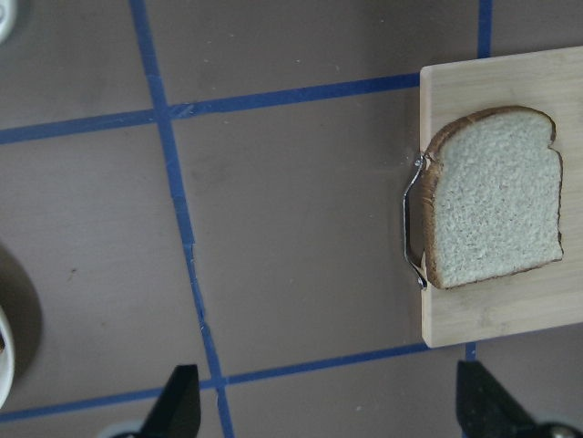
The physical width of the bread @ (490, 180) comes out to eleven centimetres.
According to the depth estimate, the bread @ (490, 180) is thirty-one centimetres from the camera.
